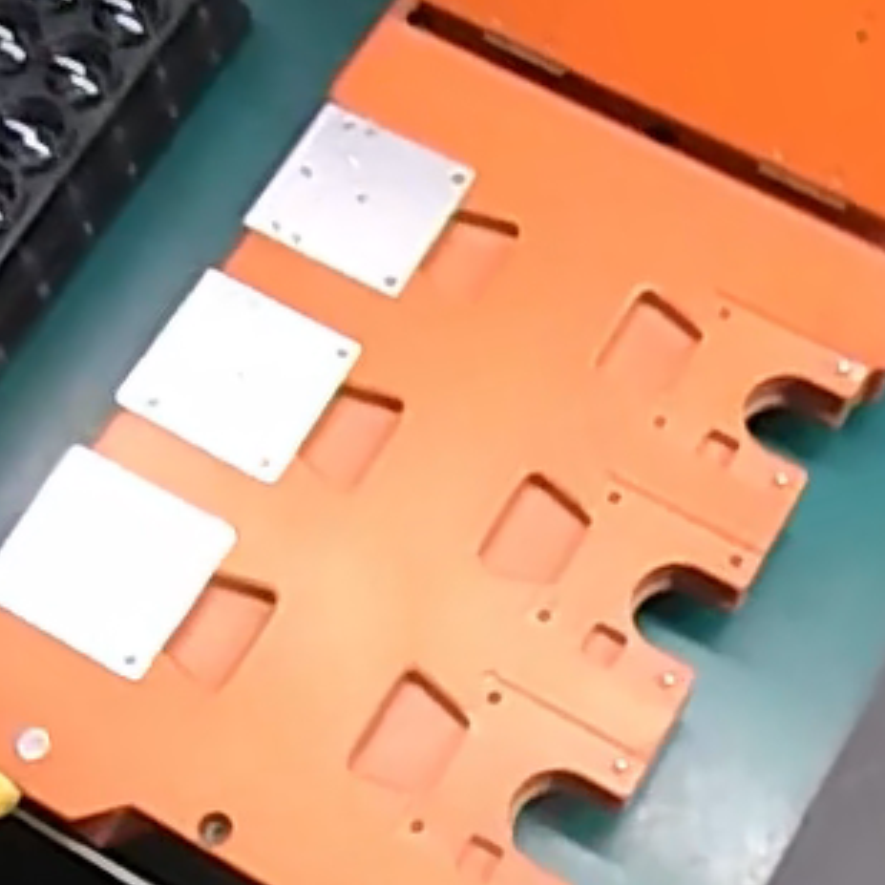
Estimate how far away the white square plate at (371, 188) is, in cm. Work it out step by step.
Endpoints: (284, 161), (439, 239)
True size ≈ 4.6 cm
Apparent size = √((439 - 284)² + (239 - 161)²) = 174 px
Focal length ≈ 1660 px
Distance from the camera = focal length · true size / apparent size = 1660 · 4.6 / 174 = 43.9 cm
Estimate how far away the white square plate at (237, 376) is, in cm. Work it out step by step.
Endpoints: (159, 332), (320, 418)
True size ≈ 4.7 cm
Apparent size = √((320 - 159)² + (418 - 332)²) = 183 px
Distance from the camera = focal length · true size / apparent size = 1660 · 4.7 / 183 = 42.6 cm
